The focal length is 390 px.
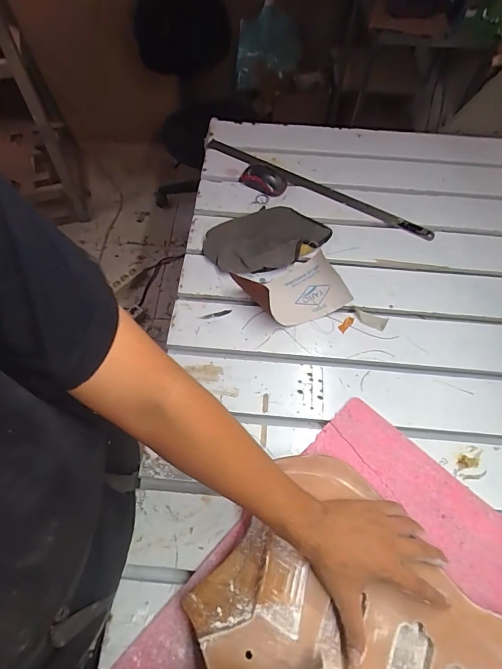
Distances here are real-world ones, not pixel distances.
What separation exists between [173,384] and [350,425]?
326mm

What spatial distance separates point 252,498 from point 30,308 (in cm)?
26.8

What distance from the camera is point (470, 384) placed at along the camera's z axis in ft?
1.99

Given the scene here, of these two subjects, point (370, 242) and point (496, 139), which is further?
point (496, 139)

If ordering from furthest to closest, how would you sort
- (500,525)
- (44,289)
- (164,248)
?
(164,248), (500,525), (44,289)

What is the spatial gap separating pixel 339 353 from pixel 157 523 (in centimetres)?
36.7

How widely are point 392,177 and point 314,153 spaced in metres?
0.18

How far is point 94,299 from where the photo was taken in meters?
0.27

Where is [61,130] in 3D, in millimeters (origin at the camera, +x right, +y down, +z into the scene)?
(-913, -985, 1864)

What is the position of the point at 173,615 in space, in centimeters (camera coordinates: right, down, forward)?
(-9.2, 33.2, 45.7)

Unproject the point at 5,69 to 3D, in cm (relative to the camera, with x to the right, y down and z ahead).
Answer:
(-86.8, -93.8, 136.5)

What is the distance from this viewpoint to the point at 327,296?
65.7 cm

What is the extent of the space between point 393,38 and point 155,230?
3.778 feet

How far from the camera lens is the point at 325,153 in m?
0.86

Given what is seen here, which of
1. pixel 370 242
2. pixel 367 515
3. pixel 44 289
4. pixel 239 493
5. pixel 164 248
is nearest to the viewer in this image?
pixel 44 289

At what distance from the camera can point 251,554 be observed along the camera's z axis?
1.498 ft

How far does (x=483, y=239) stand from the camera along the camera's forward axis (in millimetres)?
758

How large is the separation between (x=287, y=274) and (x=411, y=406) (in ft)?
0.98

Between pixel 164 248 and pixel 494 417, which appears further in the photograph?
pixel 164 248

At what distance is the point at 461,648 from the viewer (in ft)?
1.32

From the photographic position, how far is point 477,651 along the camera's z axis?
0.40 metres

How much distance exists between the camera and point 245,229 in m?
0.72

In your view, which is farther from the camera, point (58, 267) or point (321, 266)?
point (321, 266)
